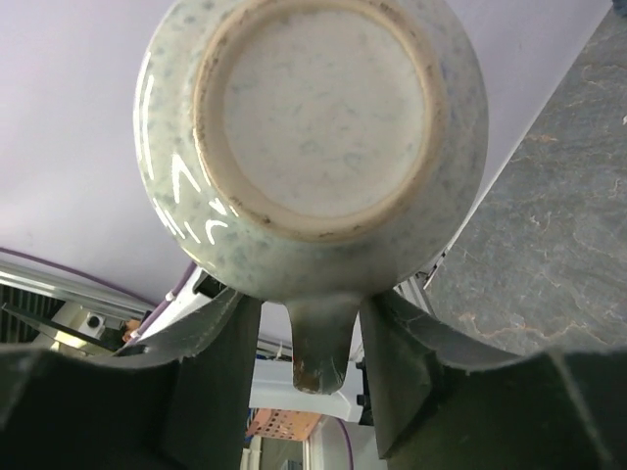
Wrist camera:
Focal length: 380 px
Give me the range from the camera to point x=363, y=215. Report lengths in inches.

3.1 in.

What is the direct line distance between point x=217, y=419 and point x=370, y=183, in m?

Around 0.061 m, point to point.

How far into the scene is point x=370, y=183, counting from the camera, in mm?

It's roughly 78 mm from the lens.

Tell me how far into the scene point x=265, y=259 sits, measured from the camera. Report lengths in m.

About 0.087 m from the camera.

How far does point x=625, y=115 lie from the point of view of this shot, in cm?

43.3 cm.

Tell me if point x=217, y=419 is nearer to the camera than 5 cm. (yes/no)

No

